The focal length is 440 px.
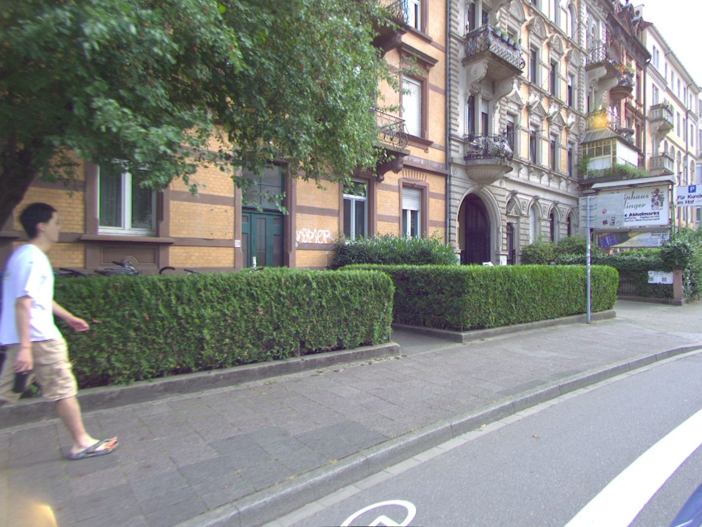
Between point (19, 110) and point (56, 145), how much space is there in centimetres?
43

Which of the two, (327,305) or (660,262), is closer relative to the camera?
(327,305)

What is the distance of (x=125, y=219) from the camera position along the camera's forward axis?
30.1ft

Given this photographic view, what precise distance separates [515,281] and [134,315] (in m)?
6.55

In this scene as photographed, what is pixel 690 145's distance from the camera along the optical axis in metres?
41.9

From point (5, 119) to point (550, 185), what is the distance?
21747 millimetres

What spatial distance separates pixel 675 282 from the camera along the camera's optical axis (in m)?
15.3

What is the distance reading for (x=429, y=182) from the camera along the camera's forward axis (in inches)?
596

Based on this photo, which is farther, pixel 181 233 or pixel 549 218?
pixel 549 218

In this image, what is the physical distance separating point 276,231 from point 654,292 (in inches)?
557

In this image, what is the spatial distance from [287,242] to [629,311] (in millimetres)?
10429

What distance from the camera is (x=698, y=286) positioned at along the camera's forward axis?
1645 centimetres

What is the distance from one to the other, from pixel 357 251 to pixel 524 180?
11404 mm

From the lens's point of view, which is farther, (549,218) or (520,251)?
(549,218)

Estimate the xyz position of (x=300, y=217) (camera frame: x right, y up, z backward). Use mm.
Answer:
(-1339, 1194, -11684)

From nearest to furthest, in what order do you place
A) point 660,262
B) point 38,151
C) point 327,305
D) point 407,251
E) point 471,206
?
1. point 38,151
2. point 327,305
3. point 407,251
4. point 660,262
5. point 471,206

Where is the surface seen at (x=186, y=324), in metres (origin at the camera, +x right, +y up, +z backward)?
(-1.73, -0.62, -4.69)

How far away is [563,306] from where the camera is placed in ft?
31.6

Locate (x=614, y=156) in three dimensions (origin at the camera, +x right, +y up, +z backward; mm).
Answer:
(14208, 5534, -22679)

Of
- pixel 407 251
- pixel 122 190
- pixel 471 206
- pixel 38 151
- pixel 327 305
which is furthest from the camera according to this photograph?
pixel 471 206

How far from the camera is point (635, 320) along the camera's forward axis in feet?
35.2

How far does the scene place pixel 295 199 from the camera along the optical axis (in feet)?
37.8

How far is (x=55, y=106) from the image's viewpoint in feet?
10.6
